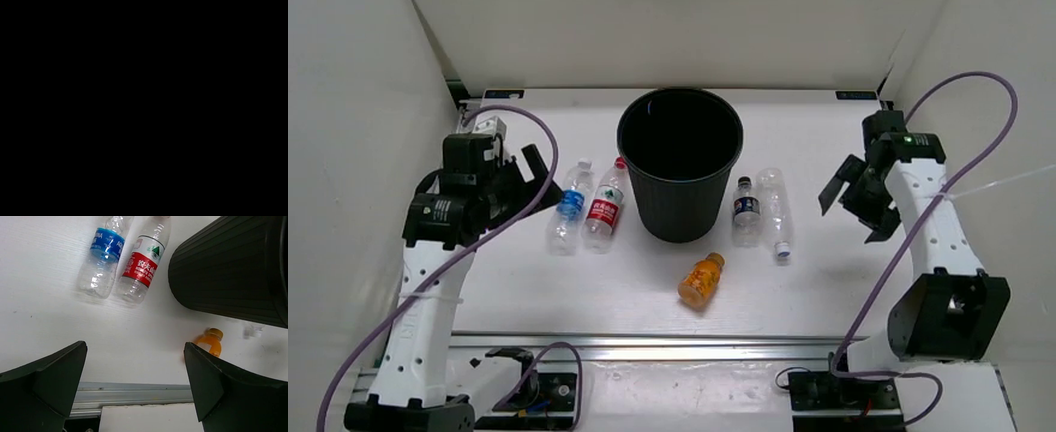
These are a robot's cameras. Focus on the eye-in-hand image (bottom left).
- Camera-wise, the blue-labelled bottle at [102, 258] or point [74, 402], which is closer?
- That's the blue-labelled bottle at [102, 258].
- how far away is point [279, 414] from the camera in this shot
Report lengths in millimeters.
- Around 51mm.
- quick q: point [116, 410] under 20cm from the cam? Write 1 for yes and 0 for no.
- 0
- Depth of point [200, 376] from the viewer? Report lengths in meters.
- About 0.108m from the camera.
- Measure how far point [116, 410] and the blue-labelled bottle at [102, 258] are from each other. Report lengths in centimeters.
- About 34.3cm apart.
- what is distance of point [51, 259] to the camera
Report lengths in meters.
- Point [51, 259] sits about 0.339m away.
